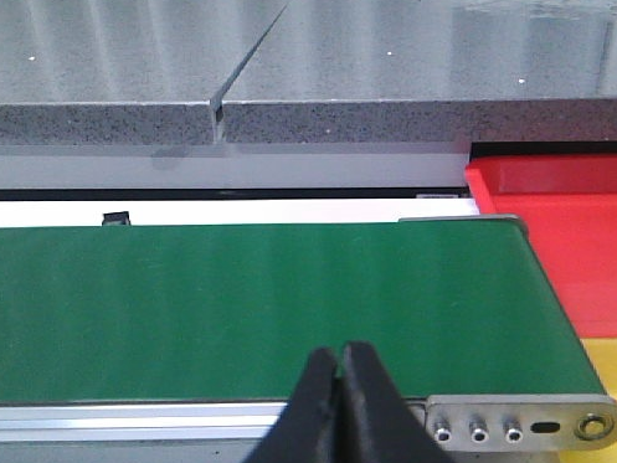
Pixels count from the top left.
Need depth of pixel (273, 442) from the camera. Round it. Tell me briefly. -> The range from the camera to pixel (273, 442) is 0.08 m.
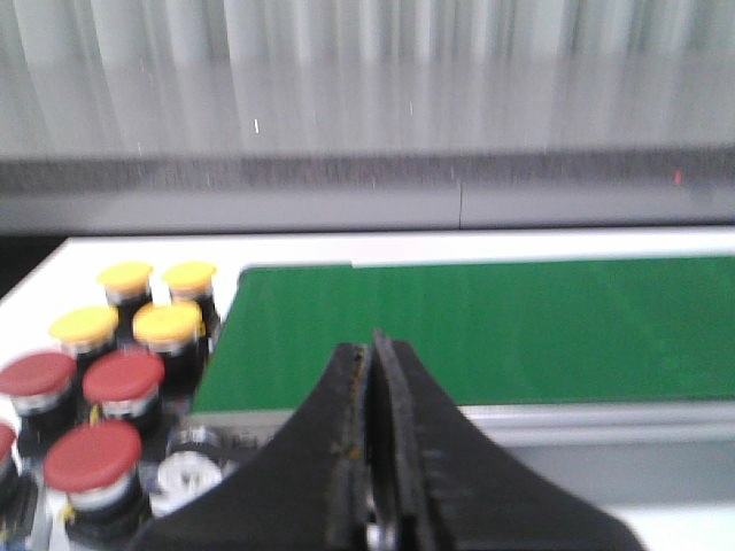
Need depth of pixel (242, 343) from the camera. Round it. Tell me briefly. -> The range from the camera to pixel (242, 343) is 0.32 m.
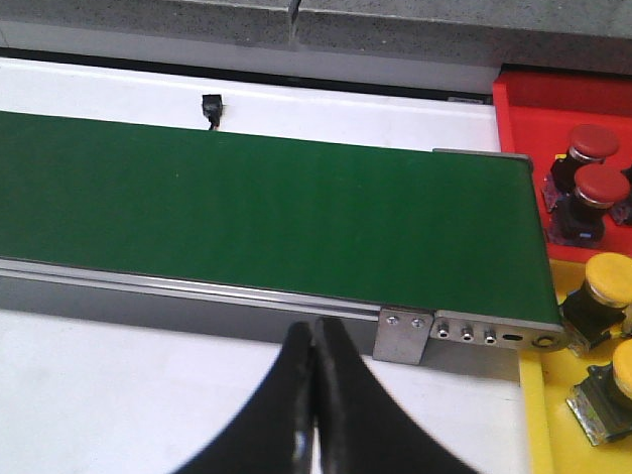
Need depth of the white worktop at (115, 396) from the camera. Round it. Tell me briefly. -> The range from the camera to the white worktop at (115, 396) is 0.35 m.
